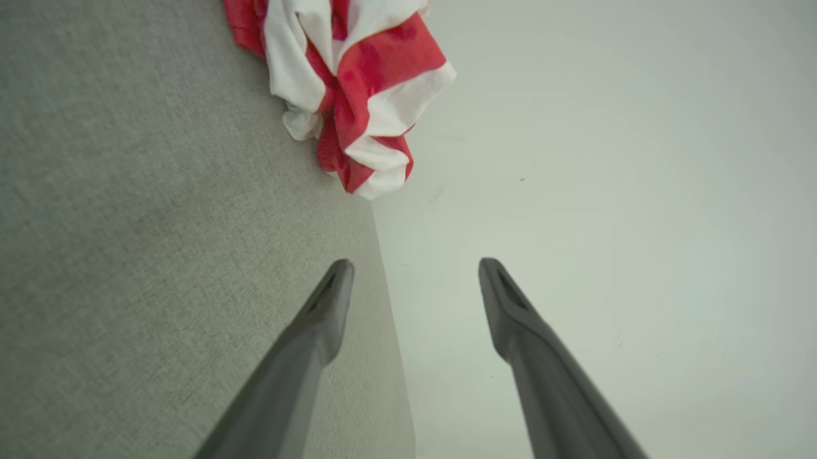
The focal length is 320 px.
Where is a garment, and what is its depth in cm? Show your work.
Pixel: (361, 71)
Endpoints: (286, 104), (436, 43)
Size in the image = sqrt((436 - 286)^2 + (104 - 43)^2) = 162 px
True size: about 8.6 cm
Depth = focal length * true size / size in the image = 320 * 8.6 / 162 = 17.0 cm
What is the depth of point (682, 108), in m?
0.458
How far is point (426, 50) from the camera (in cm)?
16.5
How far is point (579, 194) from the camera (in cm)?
54.7
